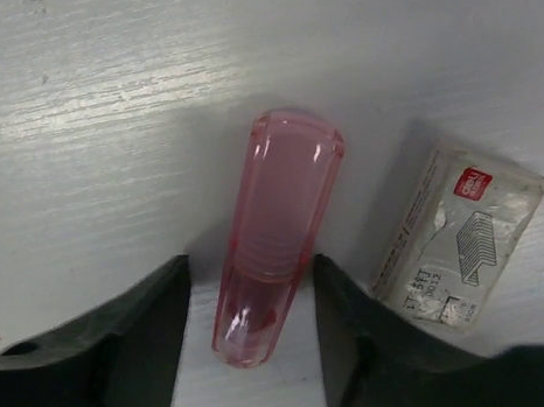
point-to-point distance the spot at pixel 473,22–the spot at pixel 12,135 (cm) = 14
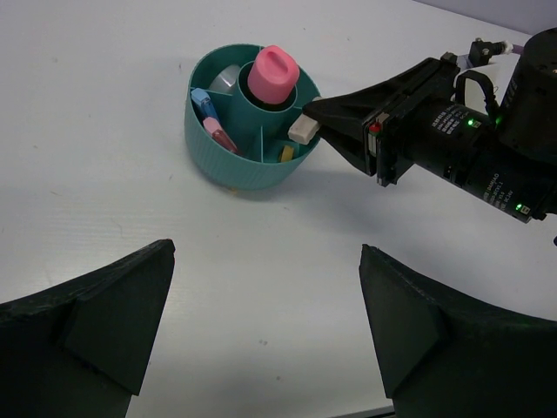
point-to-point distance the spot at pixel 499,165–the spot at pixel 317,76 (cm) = 35
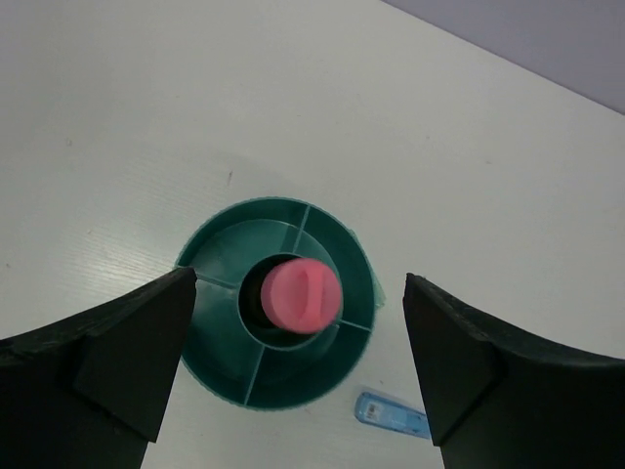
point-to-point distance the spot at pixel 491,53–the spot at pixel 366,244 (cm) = 31
